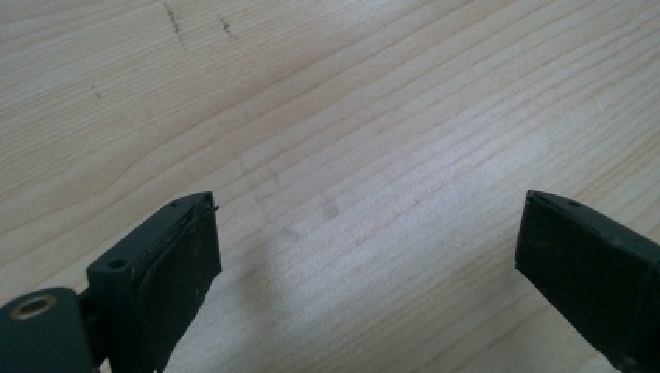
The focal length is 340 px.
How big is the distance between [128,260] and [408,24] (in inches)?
5.61

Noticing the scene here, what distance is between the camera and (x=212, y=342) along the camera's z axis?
0.108 m

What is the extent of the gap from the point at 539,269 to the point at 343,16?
0.424ft

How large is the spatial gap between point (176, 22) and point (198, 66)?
0.099ft

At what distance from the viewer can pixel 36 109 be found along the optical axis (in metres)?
0.146

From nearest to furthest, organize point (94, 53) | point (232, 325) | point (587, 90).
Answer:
point (232, 325) < point (587, 90) < point (94, 53)

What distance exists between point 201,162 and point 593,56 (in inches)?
6.45

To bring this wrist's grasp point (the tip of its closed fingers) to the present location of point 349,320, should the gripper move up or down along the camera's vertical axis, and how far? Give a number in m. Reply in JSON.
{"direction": "down", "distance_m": 0.035}

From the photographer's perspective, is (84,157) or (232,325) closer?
(232,325)

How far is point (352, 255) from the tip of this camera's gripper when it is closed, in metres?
0.016

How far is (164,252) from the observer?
6.8 centimetres

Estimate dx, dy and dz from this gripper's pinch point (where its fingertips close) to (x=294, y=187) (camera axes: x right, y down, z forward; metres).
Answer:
(-0.023, -0.007, 0.011)

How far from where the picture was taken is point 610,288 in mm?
67

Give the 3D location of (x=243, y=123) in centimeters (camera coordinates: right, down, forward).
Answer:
(-3.5, -2.6, 13.7)

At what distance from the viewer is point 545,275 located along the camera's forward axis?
0.274 ft

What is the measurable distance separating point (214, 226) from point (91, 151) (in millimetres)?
85

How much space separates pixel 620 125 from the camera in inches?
4.92

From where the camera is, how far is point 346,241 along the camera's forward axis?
11.6cm

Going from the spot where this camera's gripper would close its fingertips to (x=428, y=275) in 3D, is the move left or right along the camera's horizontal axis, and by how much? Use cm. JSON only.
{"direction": "right", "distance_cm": 2.3}

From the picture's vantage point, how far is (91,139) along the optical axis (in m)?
0.139

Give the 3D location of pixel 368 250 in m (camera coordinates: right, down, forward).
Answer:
(0.013, 0.022, 0.115)

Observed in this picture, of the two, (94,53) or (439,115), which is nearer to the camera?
(439,115)

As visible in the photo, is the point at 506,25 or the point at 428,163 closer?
the point at 428,163

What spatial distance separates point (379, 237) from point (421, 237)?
0.014 m

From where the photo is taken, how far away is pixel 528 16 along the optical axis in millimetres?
147

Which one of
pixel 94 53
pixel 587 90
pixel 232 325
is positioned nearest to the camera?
pixel 232 325

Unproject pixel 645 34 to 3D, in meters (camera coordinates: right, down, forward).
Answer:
(0.130, -0.063, 0.139)
